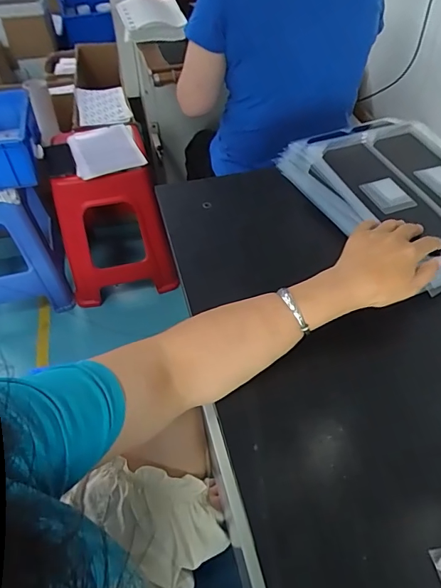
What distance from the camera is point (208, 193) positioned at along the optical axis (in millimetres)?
670

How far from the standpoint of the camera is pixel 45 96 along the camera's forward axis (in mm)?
1936

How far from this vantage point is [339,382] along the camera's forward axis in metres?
0.470

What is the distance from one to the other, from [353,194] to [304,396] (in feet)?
1.042

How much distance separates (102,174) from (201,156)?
28.6 cm

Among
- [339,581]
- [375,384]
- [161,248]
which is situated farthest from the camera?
[161,248]

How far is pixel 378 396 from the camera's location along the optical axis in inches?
18.15

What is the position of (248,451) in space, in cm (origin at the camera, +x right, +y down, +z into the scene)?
(2.7, 15.1, 42.3)

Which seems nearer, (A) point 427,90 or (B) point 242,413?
(B) point 242,413

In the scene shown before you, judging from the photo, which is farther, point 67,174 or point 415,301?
point 67,174

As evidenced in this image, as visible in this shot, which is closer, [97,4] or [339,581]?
[339,581]

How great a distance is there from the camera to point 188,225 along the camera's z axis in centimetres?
64.8

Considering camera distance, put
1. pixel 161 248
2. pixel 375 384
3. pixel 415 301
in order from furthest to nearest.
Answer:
1. pixel 161 248
2. pixel 415 301
3. pixel 375 384

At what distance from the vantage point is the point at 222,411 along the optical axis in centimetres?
45.3

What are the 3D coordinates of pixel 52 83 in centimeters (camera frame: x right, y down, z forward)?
(-74.0, -92.5, 194.9)

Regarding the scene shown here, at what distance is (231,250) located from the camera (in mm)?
597

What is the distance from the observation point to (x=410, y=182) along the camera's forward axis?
62.6 centimetres

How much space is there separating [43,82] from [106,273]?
3.473ft

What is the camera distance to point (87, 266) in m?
1.474

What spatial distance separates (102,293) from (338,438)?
1.239m

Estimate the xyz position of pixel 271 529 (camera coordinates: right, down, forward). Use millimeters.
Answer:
(44, 204, 384)

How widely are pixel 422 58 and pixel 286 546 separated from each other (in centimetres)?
151.8

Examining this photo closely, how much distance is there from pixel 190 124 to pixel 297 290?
107.9 centimetres
